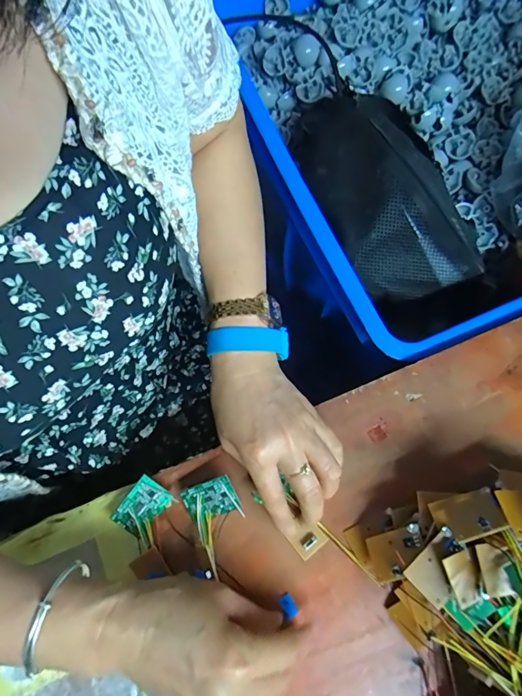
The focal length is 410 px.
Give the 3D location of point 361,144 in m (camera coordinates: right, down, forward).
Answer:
(0.110, -0.224, 0.450)

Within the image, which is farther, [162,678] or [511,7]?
[511,7]

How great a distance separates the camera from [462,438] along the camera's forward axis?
354mm

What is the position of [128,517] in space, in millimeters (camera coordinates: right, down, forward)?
(-106, 136, 329)

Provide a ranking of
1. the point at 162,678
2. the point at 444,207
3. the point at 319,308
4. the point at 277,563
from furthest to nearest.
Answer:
the point at 319,308 → the point at 444,207 → the point at 277,563 → the point at 162,678

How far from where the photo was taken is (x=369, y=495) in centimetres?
34.2

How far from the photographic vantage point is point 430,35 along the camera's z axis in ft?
2.086

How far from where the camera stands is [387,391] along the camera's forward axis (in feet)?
1.199

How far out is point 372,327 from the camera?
39.8cm

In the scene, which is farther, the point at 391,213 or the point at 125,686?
the point at 391,213

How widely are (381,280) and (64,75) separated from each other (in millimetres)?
373

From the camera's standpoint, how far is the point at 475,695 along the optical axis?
0.297 meters

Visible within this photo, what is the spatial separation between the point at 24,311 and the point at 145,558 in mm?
220

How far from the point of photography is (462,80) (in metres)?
0.594

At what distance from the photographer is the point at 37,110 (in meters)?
0.176

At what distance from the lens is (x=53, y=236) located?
0.200m

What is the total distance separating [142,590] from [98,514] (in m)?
0.101

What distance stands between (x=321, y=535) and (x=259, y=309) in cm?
18.9

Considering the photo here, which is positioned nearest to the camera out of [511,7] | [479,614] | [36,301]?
[36,301]

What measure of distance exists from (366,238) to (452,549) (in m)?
0.312

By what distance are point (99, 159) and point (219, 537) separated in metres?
0.282

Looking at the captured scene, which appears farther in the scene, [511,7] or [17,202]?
[511,7]

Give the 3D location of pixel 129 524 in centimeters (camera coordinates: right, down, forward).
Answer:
(-10.6, 14.2, 32.8)
